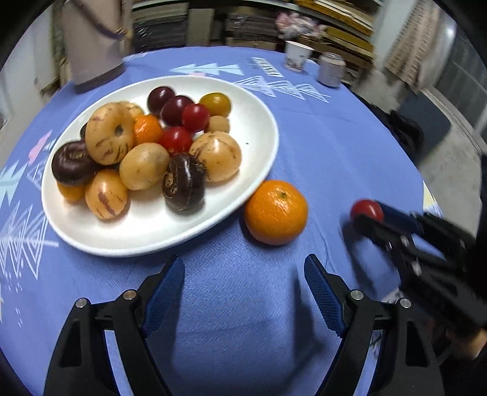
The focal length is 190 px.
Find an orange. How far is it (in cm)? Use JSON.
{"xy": [275, 212], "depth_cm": 11.8}
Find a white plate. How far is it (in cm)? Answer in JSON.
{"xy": [259, 171], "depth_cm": 13.8}
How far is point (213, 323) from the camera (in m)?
0.108
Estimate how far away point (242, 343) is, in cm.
10.3
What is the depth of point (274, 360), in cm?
9.7
